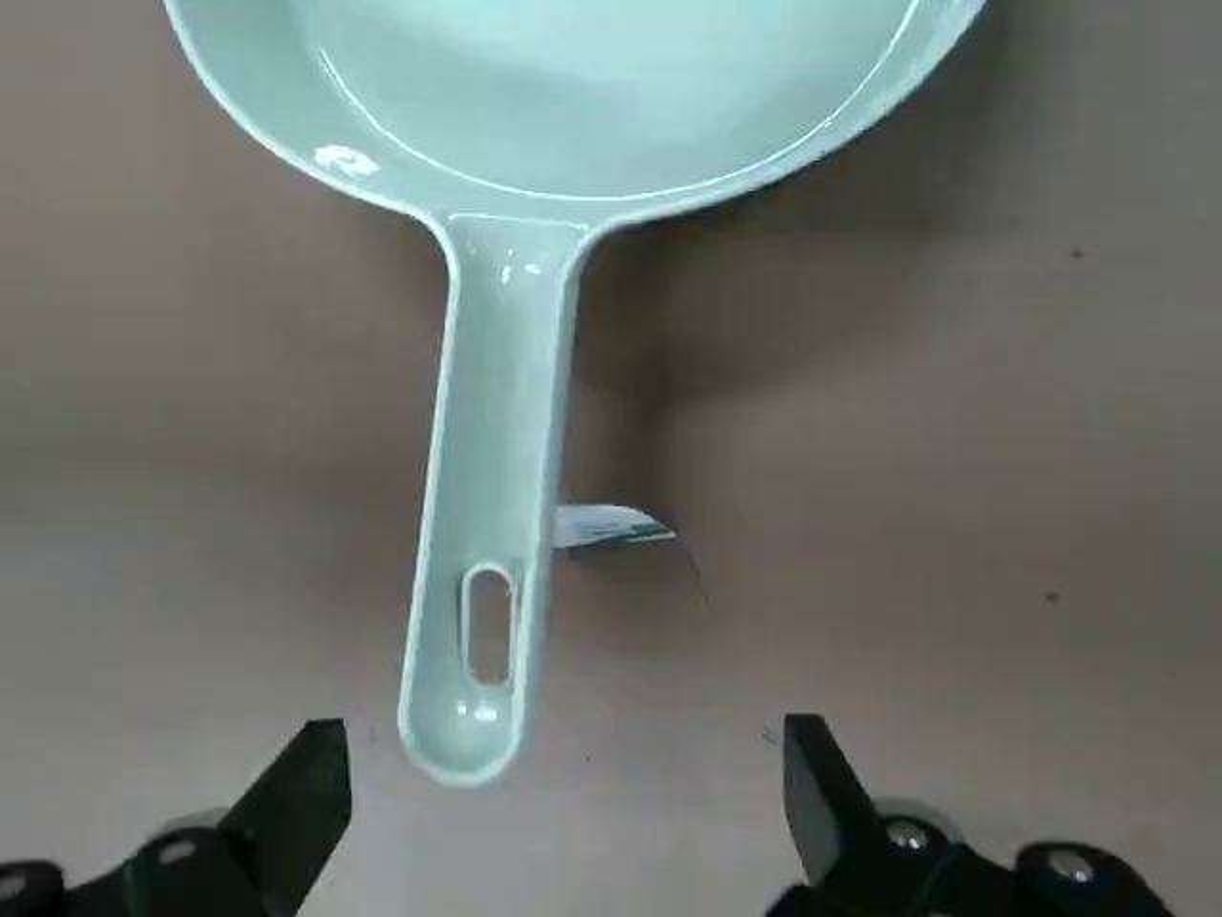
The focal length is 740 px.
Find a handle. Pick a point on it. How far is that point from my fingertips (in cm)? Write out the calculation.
Where the fingertips would meet: pixel (572, 721), depth: about 15.6 cm
Handle: pixel (516, 268), depth: about 16.9 cm
Forward = object depth - fingertip depth = 16.9 - 15.6 = 1.3 cm
Right of the fingertips: about -1.4 cm
Down from the fingertips: about -9.9 cm
Total distance = sqrt(forward^2 + right^2 + down^2) = sqrt(1.3^2 + (-1.4)^2 + (-9.9)^2) = 10.1 cm
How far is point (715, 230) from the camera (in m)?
0.22
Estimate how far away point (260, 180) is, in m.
0.25
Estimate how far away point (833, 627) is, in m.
0.24
